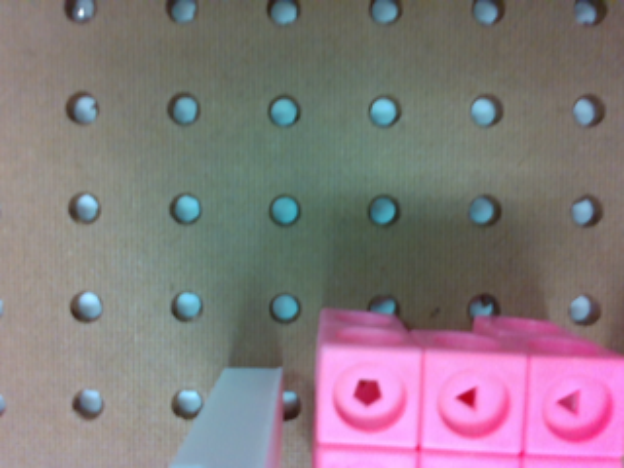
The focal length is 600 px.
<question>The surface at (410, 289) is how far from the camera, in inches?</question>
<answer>6.0in.</answer>
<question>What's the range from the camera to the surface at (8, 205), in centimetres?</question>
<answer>15.2cm.</answer>
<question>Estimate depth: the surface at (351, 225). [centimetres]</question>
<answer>15.2cm.</answer>
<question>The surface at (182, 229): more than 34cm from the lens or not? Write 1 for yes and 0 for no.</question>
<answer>0</answer>
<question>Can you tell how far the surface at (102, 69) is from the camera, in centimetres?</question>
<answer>15.0cm.</answer>
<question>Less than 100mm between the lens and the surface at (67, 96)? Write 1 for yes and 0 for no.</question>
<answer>0</answer>
